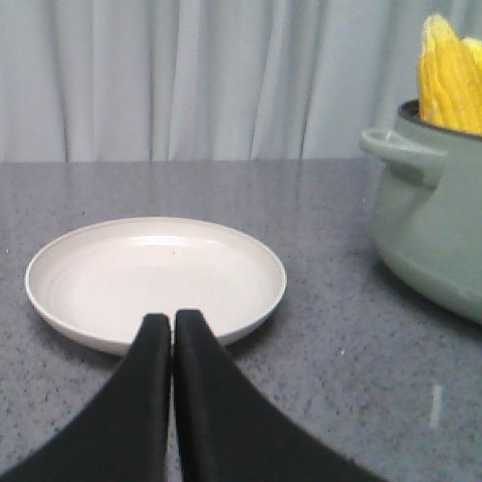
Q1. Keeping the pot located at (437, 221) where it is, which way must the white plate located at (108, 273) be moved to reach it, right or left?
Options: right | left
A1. right

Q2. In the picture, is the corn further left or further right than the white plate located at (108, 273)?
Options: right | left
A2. right

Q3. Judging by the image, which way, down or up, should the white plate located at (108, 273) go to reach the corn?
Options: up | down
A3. up

